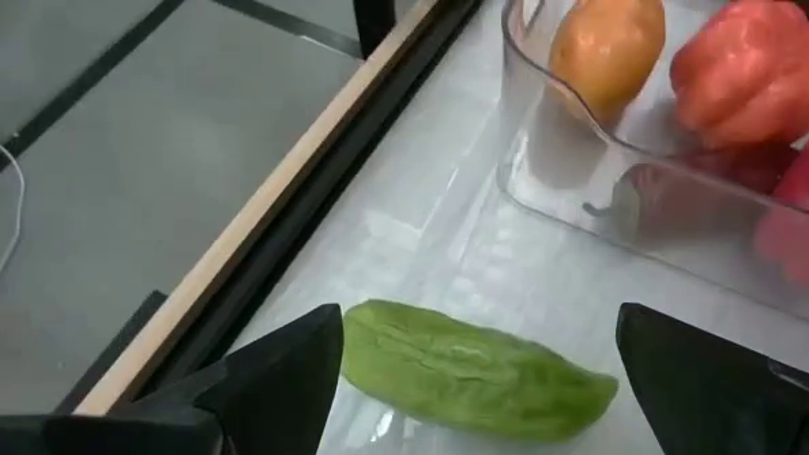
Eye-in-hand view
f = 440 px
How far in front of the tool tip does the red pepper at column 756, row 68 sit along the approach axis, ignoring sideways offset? 127 millimetres
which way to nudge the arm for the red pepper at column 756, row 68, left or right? right
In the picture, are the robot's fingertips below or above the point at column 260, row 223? below
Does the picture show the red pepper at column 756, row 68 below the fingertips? no
